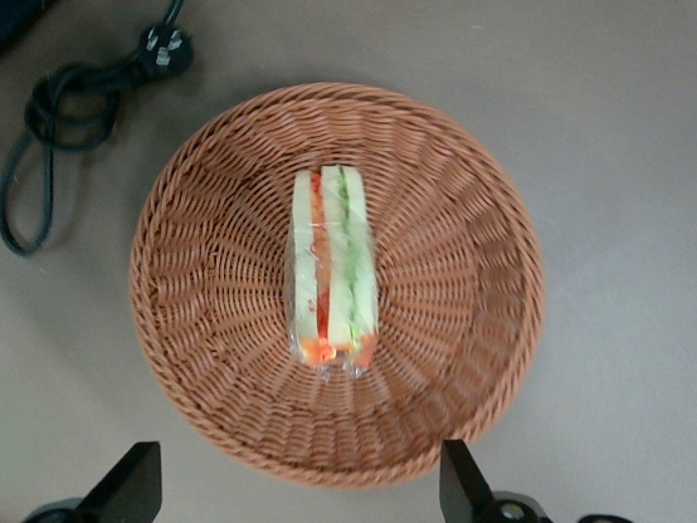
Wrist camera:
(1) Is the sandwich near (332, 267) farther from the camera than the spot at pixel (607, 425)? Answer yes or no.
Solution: No.
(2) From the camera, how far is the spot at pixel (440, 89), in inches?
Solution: About 14.2 in.
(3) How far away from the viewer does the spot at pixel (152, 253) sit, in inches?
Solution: About 13.9 in.
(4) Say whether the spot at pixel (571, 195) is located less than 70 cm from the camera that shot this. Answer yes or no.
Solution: Yes.
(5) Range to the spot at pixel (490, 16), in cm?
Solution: About 34.8 cm.
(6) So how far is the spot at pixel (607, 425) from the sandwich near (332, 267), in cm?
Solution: About 27.9 cm.
